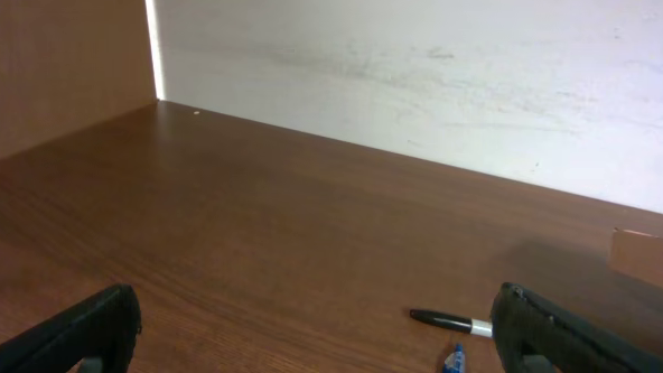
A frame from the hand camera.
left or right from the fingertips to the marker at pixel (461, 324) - Right
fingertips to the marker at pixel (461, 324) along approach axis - 149 mm
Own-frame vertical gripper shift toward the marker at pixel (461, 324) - Down
